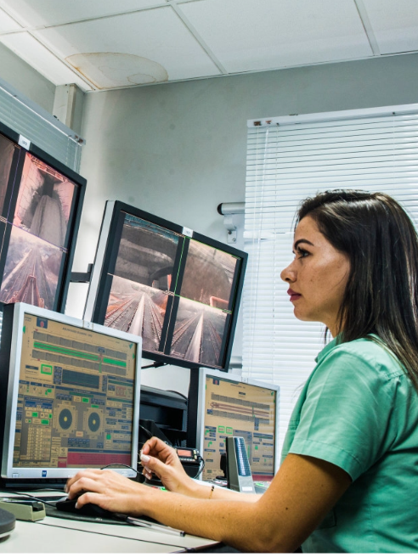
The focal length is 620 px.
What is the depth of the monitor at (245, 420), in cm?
213.1
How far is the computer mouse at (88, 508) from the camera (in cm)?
109.2
